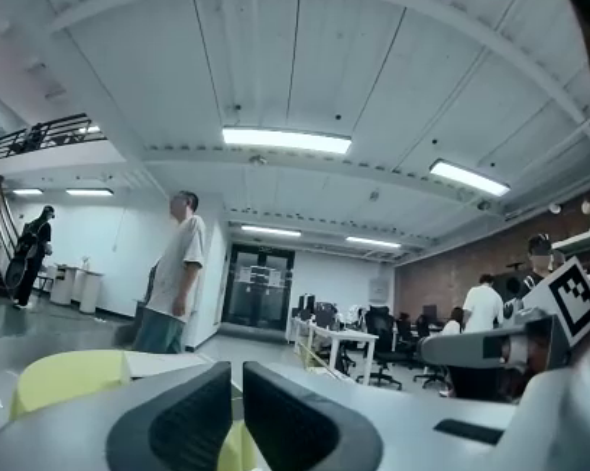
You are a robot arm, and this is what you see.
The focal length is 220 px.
How far does the camera sit from point (78, 278)? No need to be exact. Don't use digits. -> Two hundred seventy centimetres.
How far back from the lens is point (382, 253)? No need to be exact. Don't use digits. -> Five hundred eighty-nine centimetres.
How far is point (126, 307) from me, looking through this camera? No need to be exact. Don't use digits. -> Two hundred ninety-three centimetres.
